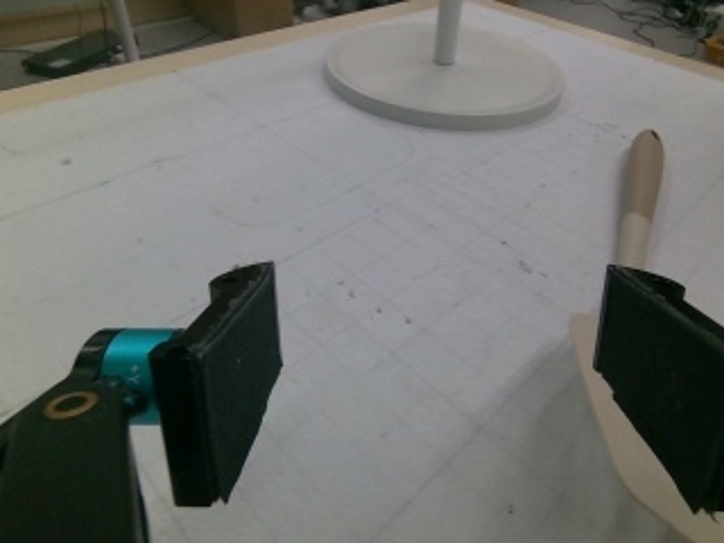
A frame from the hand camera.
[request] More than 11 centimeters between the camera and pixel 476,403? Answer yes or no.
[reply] yes
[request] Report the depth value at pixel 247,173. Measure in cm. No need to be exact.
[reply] about 31 centimeters
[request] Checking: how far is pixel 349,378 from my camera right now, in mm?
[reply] about 198 millimeters
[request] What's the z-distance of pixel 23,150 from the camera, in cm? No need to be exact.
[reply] about 32 centimeters
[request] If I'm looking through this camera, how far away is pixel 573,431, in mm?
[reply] about 182 millimeters
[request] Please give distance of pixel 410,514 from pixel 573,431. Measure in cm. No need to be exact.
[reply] about 7 centimeters
